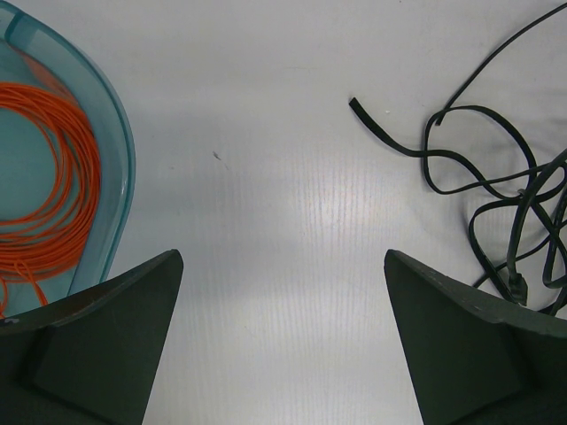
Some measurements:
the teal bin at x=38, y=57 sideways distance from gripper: Left: 11.7 cm
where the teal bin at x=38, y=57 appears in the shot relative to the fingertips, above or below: Above
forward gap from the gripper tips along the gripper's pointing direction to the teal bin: 8.2 cm
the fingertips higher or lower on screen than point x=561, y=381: Higher
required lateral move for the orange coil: Left
